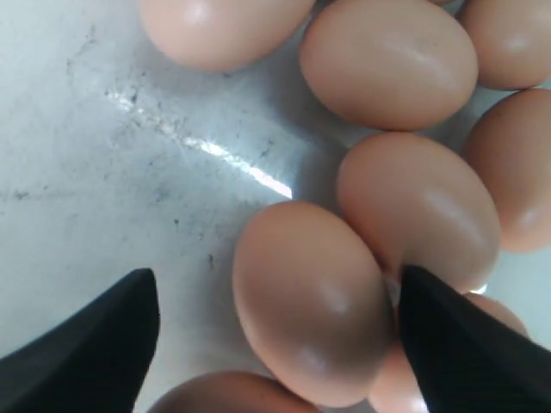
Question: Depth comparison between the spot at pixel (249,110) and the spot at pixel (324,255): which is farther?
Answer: spot at pixel (249,110)

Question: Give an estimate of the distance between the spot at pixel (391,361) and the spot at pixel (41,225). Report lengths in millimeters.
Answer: 110

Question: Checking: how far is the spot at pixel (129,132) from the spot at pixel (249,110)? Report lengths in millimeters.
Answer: 40

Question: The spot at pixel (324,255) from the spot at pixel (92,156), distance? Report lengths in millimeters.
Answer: 77

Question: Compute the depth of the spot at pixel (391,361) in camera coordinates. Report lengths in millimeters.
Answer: 122

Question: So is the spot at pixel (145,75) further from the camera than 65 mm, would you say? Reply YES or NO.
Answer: YES

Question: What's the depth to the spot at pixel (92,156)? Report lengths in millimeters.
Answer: 131

